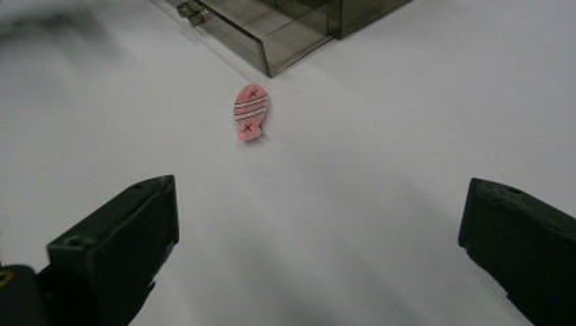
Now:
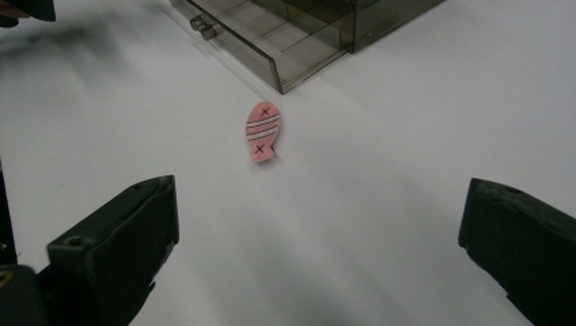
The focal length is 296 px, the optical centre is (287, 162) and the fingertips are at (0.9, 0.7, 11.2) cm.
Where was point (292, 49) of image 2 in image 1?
[279, 34]
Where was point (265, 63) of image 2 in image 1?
[253, 46]
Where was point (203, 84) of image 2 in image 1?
[190, 69]
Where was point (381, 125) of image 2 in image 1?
[368, 107]
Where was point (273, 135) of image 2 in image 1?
[261, 114]
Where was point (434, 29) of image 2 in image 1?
[418, 17]
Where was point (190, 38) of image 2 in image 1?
[178, 26]
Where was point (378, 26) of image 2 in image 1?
[363, 13]
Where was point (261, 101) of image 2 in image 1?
[249, 84]
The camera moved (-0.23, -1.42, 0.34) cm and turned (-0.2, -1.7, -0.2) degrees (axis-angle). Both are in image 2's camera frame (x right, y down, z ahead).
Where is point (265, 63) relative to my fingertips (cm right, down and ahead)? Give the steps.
In image 1: (253, 46)
Lens distortion: small
Without the rotation = (253, 46) rotated by (0.2, 1.7, 0.2) degrees = (262, 45)
Shift in y = 45 - 63 = -18 px
Pixels from centre = 45 - 162 = -117 px
Depth = (focal length · move down - pixels from centre · move ahead) / shift = (296 · (-1.42) - (-117) · 0.34) / (-18) = (-420.32 - (-39.78)) / (-18) = -380.54 / (-18) = 21.1 cm
Right of the camera = (x - centre x) · depth / focal length = (265 - 287) · 21.1 / 296 = -1.6 cm
Down from the camera = (y - centre y) · depth / focal length = (63 - 162) · 21.1 / 296 = -7.1 cm
From the fingertips = (right, down, depth) - fingertips = (-1.6, -7.1, 21.1) - (0.9, 0.7, 11.2) = (-2.5, -7.8, 9.9) cm
Between the fingers? no
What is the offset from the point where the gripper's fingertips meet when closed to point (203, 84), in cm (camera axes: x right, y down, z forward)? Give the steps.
In image 1: (190, 69)
Lens distortion: small
Without the rotation = (190, 69) rotated by (0.2, 1.7, 0.2) degrees = (200, 68)
Shift in y = 68 - 84 = -16 px
Pixels from centre = 68 - 162 = -94 px
Depth = (focal length · move down - pixels from centre · move ahead) / shift = (296 · (-1.42) - (-94) · 0.34) / (-16) = (-420.32 - (-31.96)) / (-16) = -388.36 / (-16) = 24.3 cm
Right of the camera = (x - centre x) · depth / focal length = (203 - 287) · 24.3 / 296 = -6.9 cm
Down from the camera = (y - centre y) · depth / focal length = (84 - 162) · 24.3 / 296 = -6.4 cm
From the fingertips = (right, down, depth) - fingertips = (-6.9, -6.4, 24.3) - (0.9, 0.7, 11.2) = (-7.8, -7.1, 13.1) cm
Between the fingers? no
